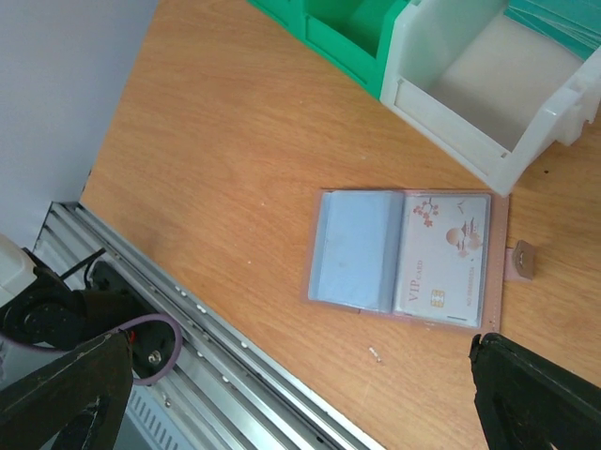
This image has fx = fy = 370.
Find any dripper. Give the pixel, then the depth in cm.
The camera can't see the dripper from here.
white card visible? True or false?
True
